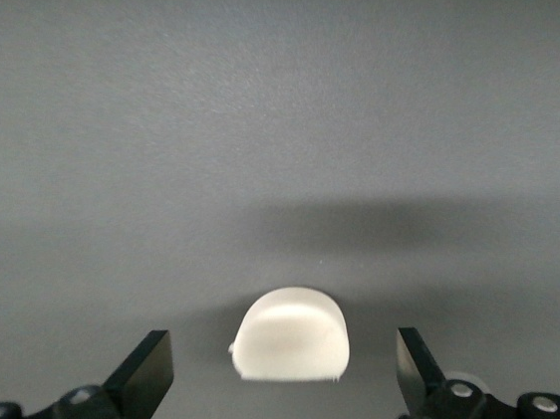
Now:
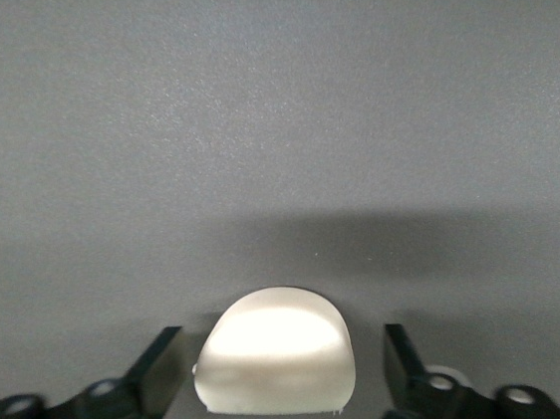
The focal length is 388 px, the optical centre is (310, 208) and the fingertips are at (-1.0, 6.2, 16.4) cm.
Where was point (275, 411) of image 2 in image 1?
[291, 378]
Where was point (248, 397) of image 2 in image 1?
[271, 369]
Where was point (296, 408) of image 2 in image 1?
[306, 377]
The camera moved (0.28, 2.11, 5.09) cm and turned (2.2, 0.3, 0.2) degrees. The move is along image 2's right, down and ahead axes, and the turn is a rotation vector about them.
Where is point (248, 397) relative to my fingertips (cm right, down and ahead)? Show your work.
Same point in image 1: (271, 369)
Lens distortion: small
Without the rotation = (271, 369) rotated by (-2.2, -0.3, -0.2) degrees = (269, 387)
Shift in x = 269 − 248 = 21 px
Pixels from centre = 269 − 310 = -41 px
Depth = (focal length × move right − pixels from centre × move ahead) ÷ shift = (388 × 0.28 − (-41) × 5.09) ÷ 21 = (108.64 − (-208.69)) ÷ 21 = 317.33 ÷ 21 = 15.1 cm
Right of the camera = (x − centre x) × depth ÷ focal length = (248 − 310) × 15.1 ÷ 388 = -2.4 cm
Down from the camera = (y − centre y) × depth ÷ focal length = (397 − 208) × 15.1 ÷ 388 = 7.4 cm
Offset = (right, down, depth) − fingertips = (-2.4, 7.4, 15.1) − (-1.0, 6.2, 16.4) = (-1.4, 1.2, -1.3) cm
If I closed now, would that point be between the fingertips? maybe
